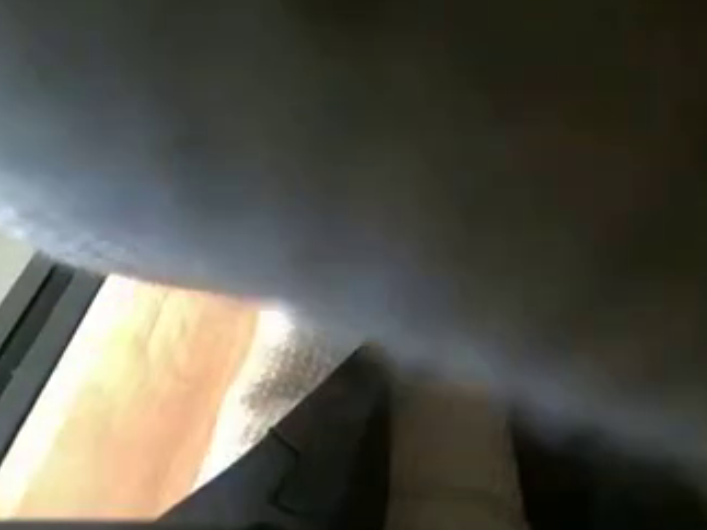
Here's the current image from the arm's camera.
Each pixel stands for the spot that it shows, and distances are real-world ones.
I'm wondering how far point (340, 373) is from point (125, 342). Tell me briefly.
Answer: 6.2 cm or so.
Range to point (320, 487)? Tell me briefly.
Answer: About 6.4 cm.
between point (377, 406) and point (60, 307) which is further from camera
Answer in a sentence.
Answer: That would be point (60, 307).
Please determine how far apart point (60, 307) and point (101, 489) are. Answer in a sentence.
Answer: My estimate is 4.5 cm.
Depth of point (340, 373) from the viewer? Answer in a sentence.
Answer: The camera is 9.3 cm from point (340, 373).
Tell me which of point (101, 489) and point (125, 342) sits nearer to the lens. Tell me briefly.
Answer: Going with point (101, 489).
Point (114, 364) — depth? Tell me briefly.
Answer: Roughly 13.5 cm from the viewpoint.
